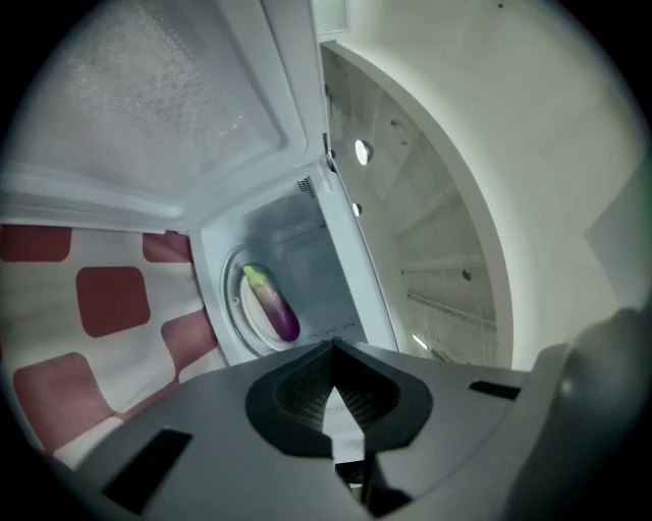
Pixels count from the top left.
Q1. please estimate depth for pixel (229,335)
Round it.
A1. 0.18 m

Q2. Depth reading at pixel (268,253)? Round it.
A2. 0.39 m

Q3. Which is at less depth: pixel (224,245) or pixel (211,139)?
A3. Pixel (211,139)

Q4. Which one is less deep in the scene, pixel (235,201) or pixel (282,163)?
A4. Pixel (282,163)

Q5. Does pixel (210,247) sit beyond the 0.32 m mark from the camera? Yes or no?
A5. No

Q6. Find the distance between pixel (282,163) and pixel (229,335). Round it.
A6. 0.23 m

